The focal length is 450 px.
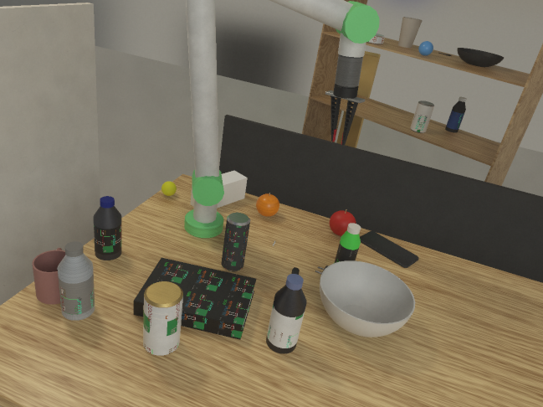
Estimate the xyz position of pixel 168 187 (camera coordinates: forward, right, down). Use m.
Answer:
(1.277, -0.295, -0.047)

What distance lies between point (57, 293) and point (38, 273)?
2.17 inches

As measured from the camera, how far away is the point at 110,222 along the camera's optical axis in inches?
37.92

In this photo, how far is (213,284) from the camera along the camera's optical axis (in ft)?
3.08

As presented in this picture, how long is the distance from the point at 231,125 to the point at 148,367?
1.07m

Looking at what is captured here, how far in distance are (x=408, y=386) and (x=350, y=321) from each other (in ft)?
0.50

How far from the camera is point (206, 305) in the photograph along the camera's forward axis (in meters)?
0.88

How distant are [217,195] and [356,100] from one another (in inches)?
15.69

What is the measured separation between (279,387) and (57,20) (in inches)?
42.97

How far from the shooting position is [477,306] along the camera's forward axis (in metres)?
1.07

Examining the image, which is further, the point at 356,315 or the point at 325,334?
the point at 356,315

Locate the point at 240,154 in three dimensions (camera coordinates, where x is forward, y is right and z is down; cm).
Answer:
(171.5, -11.9, -18.8)

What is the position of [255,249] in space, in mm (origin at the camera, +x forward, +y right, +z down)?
(1136, -41, 116)

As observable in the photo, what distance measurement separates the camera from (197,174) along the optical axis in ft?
3.56

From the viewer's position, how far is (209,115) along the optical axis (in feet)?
3.29

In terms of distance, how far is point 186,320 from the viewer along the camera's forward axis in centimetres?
86.1

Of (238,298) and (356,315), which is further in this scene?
(356,315)

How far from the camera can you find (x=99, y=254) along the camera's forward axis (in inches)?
39.34

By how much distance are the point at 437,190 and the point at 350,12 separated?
0.79m

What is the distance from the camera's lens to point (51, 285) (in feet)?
2.77
